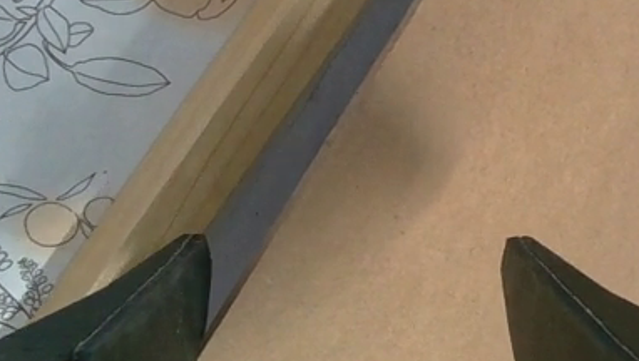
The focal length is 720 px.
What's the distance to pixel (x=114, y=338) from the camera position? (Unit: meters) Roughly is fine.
About 0.09 m
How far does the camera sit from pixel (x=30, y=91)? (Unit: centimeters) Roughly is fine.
About 15 cm
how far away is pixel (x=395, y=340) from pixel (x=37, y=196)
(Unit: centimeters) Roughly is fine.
About 10 cm
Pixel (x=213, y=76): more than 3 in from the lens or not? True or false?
True
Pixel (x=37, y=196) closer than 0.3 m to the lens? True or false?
True
